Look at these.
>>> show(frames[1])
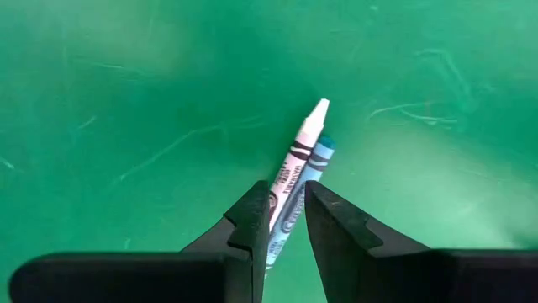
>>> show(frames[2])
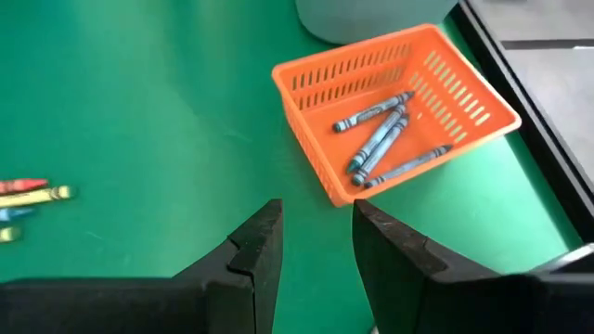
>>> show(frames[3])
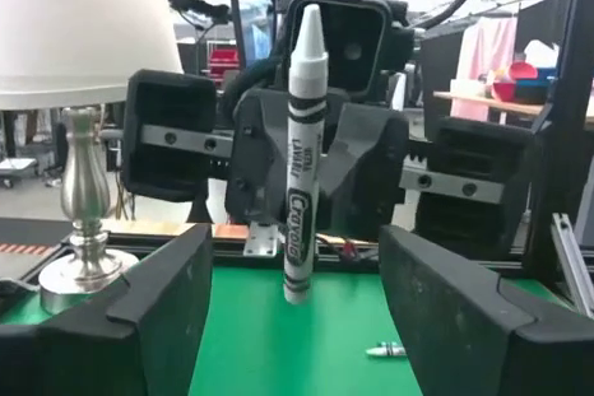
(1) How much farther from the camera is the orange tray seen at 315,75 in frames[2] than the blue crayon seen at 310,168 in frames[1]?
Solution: 113 millimeters
